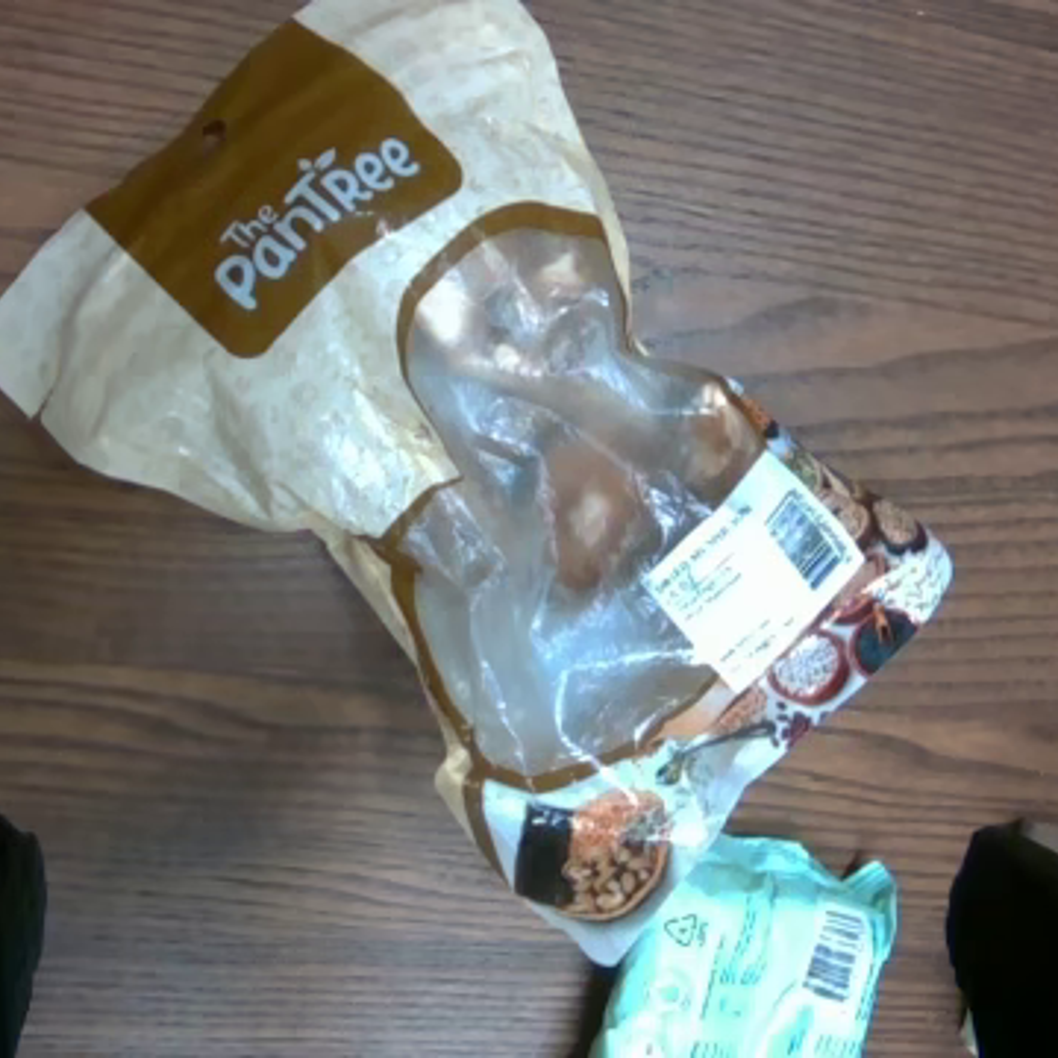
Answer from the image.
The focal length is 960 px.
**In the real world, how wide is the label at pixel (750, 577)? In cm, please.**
approx. 4.7 cm

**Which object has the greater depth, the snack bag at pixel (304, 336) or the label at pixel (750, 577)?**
the label

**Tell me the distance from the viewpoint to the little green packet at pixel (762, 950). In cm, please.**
approx. 25.8 cm

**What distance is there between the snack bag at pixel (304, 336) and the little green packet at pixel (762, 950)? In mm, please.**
approx. 200 mm

